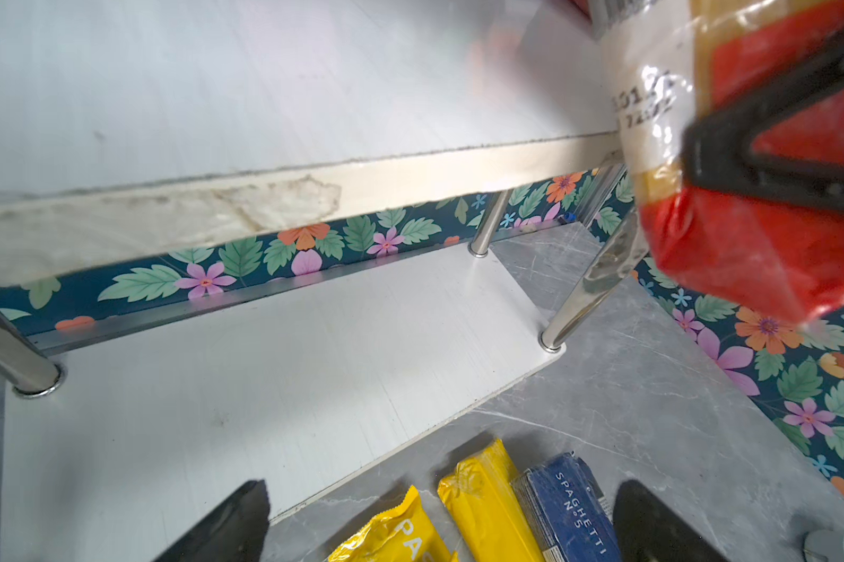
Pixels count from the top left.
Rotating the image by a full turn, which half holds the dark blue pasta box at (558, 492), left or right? right
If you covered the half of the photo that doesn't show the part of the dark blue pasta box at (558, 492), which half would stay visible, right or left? right
